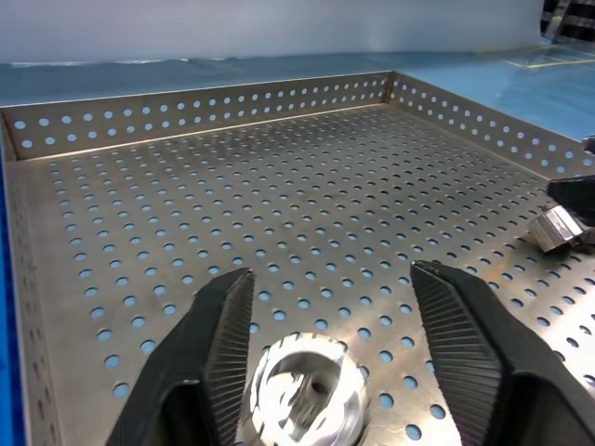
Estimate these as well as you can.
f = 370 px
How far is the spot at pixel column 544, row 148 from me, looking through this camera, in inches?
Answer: 13.5in.
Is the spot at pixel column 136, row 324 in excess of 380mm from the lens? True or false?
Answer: False.
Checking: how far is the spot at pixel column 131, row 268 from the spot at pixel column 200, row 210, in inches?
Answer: 2.7in.
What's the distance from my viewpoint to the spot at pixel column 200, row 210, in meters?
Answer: 0.263m.
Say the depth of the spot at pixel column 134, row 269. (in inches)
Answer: 8.4in.
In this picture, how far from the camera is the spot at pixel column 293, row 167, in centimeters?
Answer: 32.3cm.
